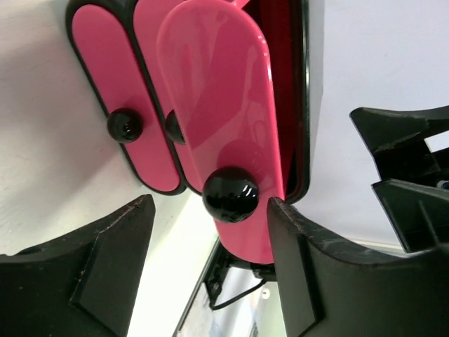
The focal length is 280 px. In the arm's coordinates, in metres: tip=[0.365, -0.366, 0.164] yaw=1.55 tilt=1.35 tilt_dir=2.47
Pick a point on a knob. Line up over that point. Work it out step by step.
Knob: pixel (231, 189)
Spot straight below the gripper: (209, 202)
Offset right in the image ≈ -0.009 m (measured parallel to the ground, though from here the point appears right of the landing spot)
Offset up in the image ≈ 0.008 m
Image right, in the arm's axes = (cos(yaw), sin(yaw)) = (cos(1.55), sin(1.55)) = (0.021, 1.000)
Image up, in the arm's axes = (-sin(yaw), cos(yaw)) = (-1.000, 0.021)
Move = offset right × image right + offset up × image up = -0.009 × (0.021, 1.000) + 0.008 × (-1.000, 0.021) = (-0.008, -0.009) m
Goal = tip + move = (0.365, -0.366) + (-0.008, -0.009) = (0.357, -0.375) m
Length of the move = √((-0.008)² + (-0.009)²) = 0.012 m
Lined up already (within 0.02 m)? 0.012 < 0.02, so yes
